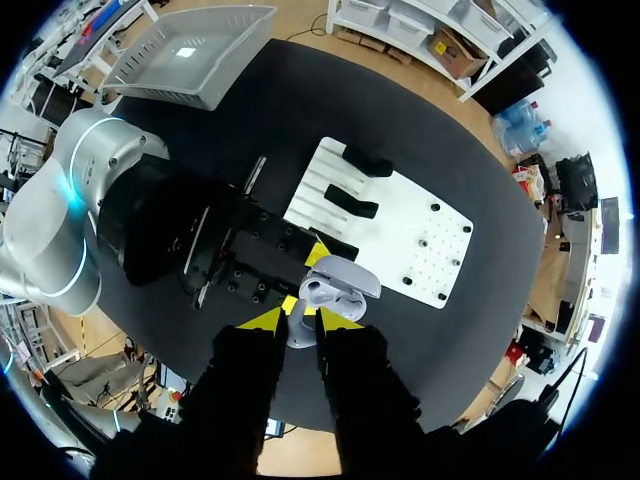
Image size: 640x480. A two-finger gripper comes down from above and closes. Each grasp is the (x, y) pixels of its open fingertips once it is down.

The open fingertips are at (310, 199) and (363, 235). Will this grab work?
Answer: No

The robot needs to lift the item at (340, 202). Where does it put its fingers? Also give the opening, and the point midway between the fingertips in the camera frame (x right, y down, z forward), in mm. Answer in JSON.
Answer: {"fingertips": [[340, 218], [353, 189]], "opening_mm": 42, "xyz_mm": [52, -38, 271]}

